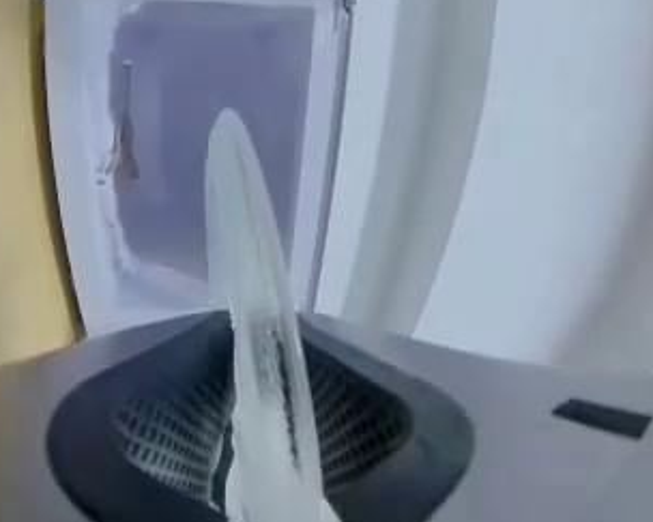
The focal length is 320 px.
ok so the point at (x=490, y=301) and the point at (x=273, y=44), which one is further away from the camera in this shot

the point at (x=490, y=301)

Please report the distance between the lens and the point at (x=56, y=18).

around 13.2 cm

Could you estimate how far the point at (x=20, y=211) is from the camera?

around 17.8 cm

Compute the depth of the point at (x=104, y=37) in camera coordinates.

around 15.6 cm

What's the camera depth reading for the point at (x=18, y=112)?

around 15.0 cm

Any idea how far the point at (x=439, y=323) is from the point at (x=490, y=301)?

around 21.5 cm

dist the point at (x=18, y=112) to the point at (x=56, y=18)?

around 7.9 cm

